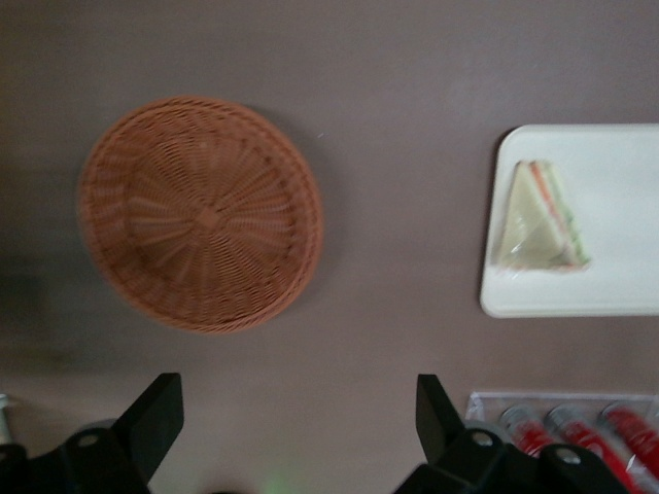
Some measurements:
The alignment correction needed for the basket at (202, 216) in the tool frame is 155 mm left and 39 mm up.
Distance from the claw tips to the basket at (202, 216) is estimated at 403 mm.
